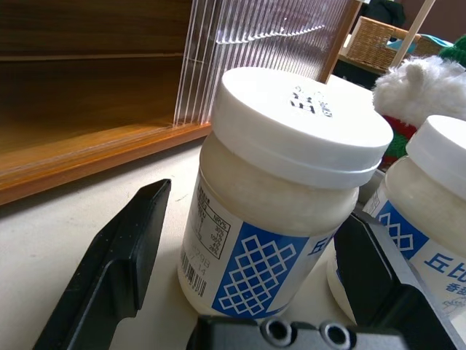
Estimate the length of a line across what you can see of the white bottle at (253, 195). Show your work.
Actual span: about 4.6 cm
Edges: (198, 177), (339, 224)
Span in pixels = sqrt((339 - 198)^2 + (224 - 177)^2) = 149 px
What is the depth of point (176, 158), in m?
0.214
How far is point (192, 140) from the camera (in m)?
0.236
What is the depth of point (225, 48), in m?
0.184
